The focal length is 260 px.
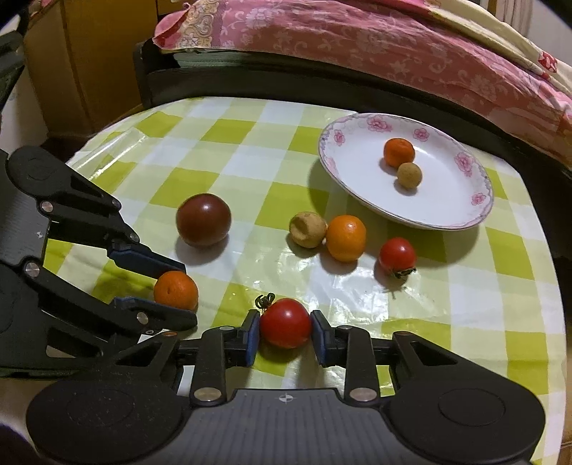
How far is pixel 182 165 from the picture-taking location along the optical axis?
0.26m

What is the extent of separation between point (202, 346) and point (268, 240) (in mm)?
131

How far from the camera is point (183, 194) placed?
0.24 m

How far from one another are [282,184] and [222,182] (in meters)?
0.06

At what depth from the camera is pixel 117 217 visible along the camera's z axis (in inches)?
5.57

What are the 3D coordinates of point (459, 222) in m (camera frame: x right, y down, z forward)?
(0.146, -0.026, 0.191)

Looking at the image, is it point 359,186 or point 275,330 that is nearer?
point 275,330

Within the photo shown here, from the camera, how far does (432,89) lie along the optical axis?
0.26 meters

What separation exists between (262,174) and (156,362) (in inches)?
8.60

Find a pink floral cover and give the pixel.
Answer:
[358,39]

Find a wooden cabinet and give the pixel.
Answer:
(93,64)

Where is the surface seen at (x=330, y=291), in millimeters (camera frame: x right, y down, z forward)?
(30, 27, 183)

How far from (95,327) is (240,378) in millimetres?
91

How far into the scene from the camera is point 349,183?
236 mm

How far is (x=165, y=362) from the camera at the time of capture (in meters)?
0.07

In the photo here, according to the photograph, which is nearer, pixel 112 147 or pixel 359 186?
pixel 359 186

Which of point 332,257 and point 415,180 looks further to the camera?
point 415,180

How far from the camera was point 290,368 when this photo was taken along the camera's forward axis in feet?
0.50

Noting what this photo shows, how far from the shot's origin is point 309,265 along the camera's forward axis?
196 millimetres

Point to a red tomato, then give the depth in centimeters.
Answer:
[285, 323], 13.4 centimeters
